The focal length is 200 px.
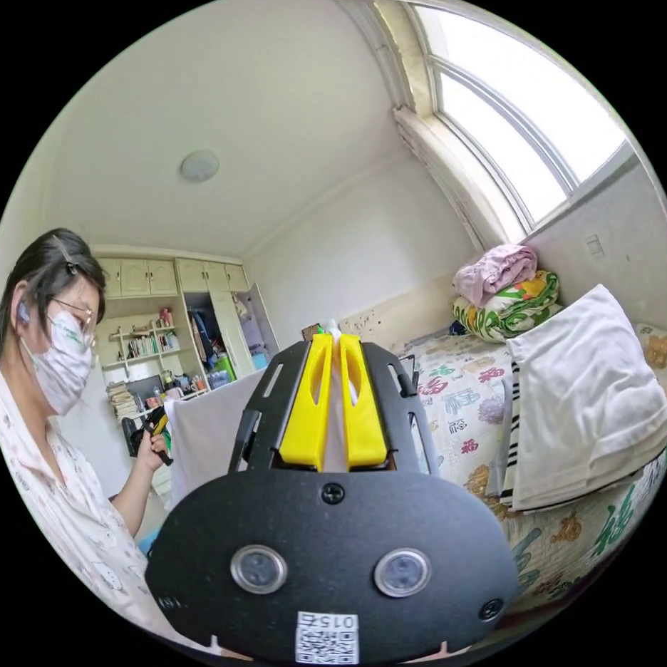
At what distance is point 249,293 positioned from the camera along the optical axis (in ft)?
12.950

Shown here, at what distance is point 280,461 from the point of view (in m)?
0.059

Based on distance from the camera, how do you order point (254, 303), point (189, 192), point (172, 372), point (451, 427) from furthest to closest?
1. point (254, 303)
2. point (172, 372)
3. point (189, 192)
4. point (451, 427)

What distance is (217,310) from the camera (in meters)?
3.187

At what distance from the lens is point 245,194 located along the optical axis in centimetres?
253.6

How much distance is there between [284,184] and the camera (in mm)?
2649

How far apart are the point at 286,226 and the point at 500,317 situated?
12.418 feet

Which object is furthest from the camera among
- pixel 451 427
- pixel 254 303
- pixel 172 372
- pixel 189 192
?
pixel 254 303

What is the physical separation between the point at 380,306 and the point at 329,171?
93.54 inches

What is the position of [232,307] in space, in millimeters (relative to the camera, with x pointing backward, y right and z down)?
(-3483, -1894, -499)

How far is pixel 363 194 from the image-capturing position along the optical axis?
9.524ft

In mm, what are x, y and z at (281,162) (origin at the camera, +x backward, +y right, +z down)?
(-2224, -733, -2457)

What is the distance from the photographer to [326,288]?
328.8 centimetres

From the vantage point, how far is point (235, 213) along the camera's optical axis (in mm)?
2818

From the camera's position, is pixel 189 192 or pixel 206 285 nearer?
pixel 189 192

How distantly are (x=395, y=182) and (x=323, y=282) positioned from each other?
209.5cm

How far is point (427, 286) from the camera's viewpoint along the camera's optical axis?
2.605 metres

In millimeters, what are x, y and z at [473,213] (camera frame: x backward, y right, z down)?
(-1960, 1814, -1572)

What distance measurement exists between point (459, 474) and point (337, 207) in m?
3.754

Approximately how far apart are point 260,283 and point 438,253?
3265mm

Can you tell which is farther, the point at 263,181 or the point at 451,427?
the point at 263,181

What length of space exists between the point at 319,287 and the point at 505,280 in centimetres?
271.1

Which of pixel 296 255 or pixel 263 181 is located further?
pixel 296 255
